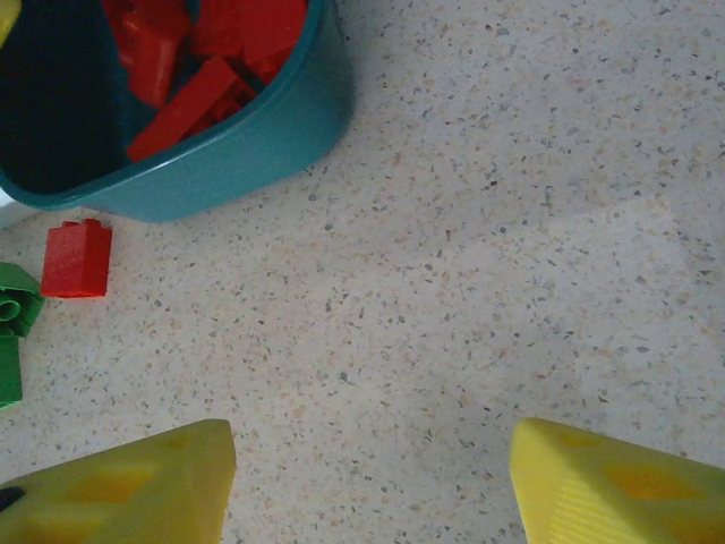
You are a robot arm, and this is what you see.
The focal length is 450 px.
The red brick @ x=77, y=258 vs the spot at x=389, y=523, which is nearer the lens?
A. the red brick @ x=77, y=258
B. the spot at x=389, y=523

B

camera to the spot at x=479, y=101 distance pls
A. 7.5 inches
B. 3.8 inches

A

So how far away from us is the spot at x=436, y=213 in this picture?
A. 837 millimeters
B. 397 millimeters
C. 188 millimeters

C

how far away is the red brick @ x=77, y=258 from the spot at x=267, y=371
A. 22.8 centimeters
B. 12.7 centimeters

B

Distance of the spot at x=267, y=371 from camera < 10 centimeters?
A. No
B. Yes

A

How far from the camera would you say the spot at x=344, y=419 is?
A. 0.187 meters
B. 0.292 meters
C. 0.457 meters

A

